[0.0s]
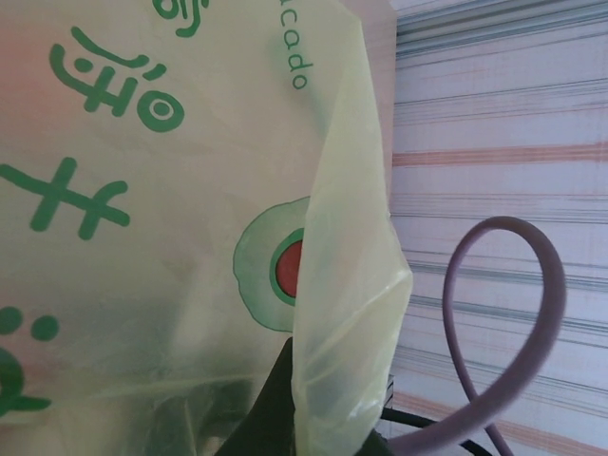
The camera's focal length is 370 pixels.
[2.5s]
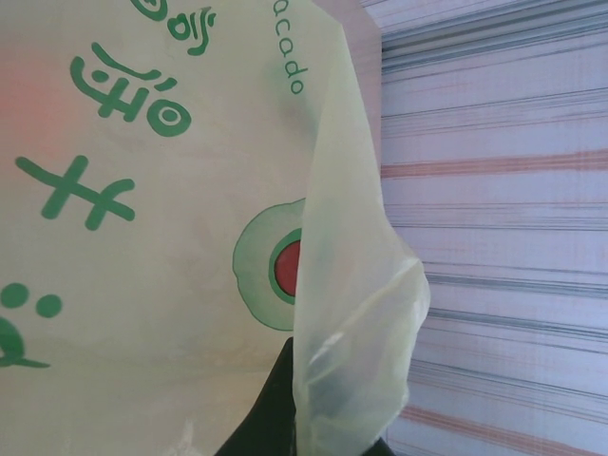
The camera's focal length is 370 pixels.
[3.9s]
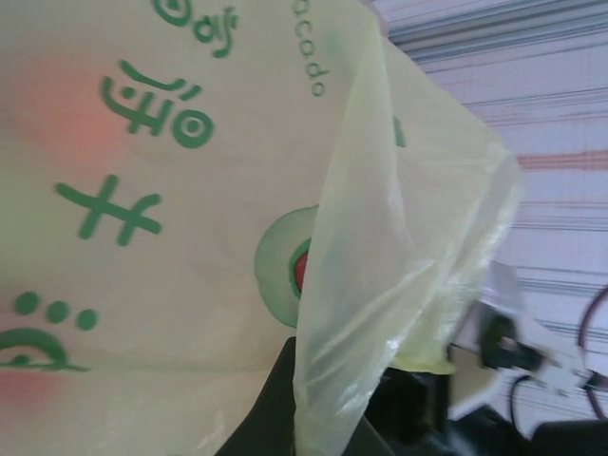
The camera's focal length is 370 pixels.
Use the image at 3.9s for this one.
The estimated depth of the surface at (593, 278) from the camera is 63.1 centimeters.
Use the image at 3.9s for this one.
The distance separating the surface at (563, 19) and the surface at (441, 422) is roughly 73.2 centimeters.
